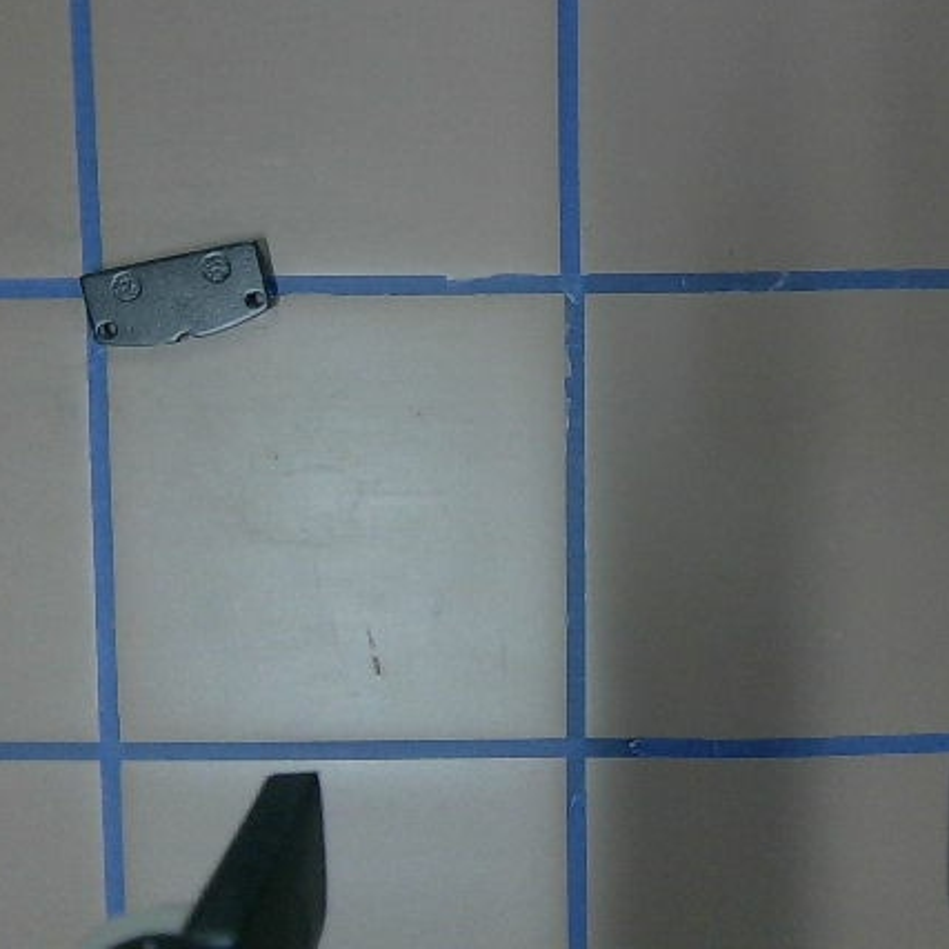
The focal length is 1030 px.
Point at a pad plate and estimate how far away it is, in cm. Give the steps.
Position in the image: (178, 294)
Edges: (86, 317), (273, 278)
Apparent size = √((273 − 86)² + (317 − 278)²) = 191 px
True size ≈ 9.4 cm
Distance = focal length × true size ÷ apparent size = 1030 × 9.4 ÷ 191 = 50.7 cm
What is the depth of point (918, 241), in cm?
51.5
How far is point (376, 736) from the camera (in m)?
0.534
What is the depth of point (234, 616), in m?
0.529
